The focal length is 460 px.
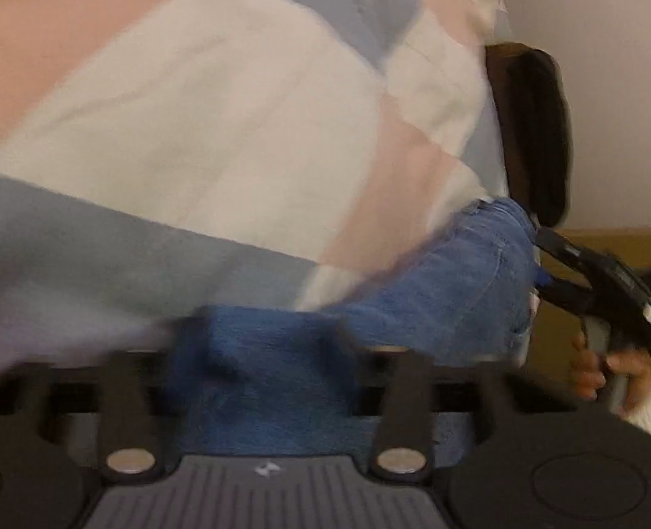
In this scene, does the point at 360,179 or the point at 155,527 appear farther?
the point at 360,179

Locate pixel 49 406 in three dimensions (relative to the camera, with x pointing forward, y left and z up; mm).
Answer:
(73, 50, -28)

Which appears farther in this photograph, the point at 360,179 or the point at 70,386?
the point at 360,179

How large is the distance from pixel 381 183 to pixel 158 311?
0.429 feet

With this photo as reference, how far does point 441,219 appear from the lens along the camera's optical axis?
0.297m

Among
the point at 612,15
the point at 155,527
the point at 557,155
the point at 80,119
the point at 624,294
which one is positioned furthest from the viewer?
the point at 612,15

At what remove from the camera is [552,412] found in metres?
0.079

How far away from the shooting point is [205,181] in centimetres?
14.7

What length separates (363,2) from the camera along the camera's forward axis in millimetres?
256

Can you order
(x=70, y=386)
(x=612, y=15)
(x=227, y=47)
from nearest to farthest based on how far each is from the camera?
1. (x=70, y=386)
2. (x=227, y=47)
3. (x=612, y=15)

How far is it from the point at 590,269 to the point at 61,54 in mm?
386

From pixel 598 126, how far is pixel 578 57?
0.231m

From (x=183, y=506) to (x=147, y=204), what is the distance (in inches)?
3.92

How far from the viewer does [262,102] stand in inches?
6.61

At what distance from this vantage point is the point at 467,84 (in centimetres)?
37.4

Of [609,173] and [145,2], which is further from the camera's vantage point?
[609,173]

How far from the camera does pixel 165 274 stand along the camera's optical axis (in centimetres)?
13.5

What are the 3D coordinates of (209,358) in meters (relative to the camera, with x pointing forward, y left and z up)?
(0.123, 0.031, -0.026)

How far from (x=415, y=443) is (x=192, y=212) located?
4.06 inches

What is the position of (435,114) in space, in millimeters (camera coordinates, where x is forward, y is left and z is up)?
(329, -85, 110)

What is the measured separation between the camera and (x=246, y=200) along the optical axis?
0.158m

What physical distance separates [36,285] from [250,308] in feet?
0.214

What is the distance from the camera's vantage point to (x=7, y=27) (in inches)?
3.77
